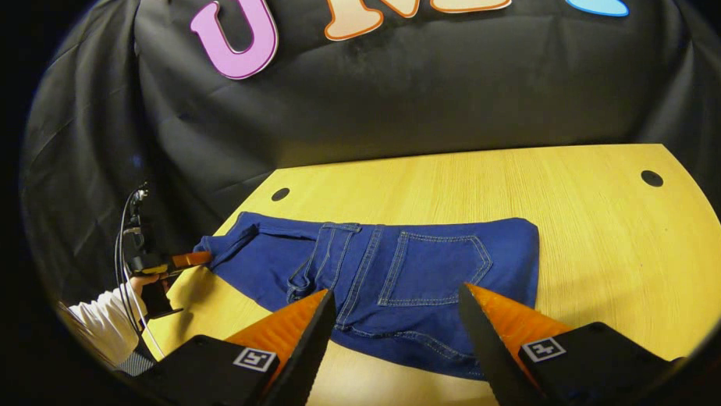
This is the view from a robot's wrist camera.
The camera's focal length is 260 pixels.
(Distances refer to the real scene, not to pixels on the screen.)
how far away is point (392, 211) from point (491, 125)
=> approx 299 millimeters
how far apart point (501, 318) and point (244, 322)
=> Close to 383 millimeters.
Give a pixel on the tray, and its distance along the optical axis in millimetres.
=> No tray in view, so I can't say.
Does this frame include the yellow table?
=> yes
